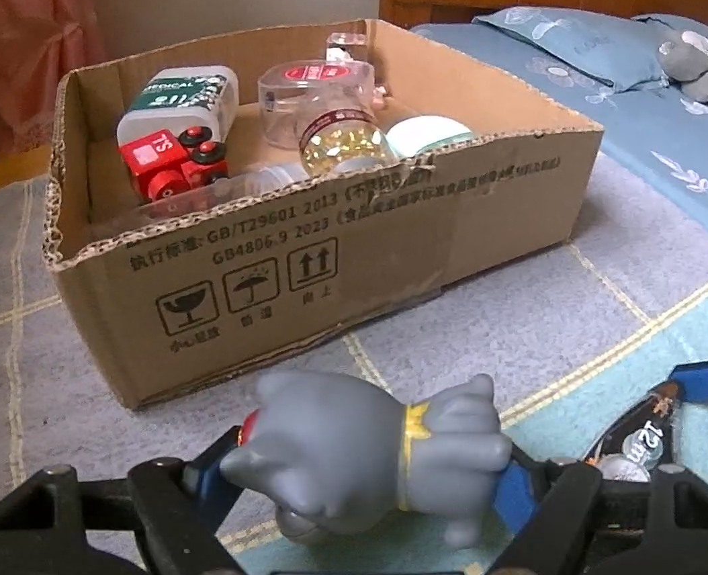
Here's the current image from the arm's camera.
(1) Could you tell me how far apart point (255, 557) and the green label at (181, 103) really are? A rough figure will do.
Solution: 10 inches
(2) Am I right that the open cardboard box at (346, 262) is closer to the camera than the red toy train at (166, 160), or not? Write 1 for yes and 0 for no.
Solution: 1
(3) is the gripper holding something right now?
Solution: Yes, a grey toy animal
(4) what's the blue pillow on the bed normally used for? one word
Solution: Sleeping
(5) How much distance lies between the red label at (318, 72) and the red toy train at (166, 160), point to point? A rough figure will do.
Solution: 5 inches
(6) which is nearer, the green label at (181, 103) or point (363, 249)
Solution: point (363, 249)
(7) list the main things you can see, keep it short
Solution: Cardboard box, plastic containers, red toy vehicle, grey toy animal, blue pillow, gripper
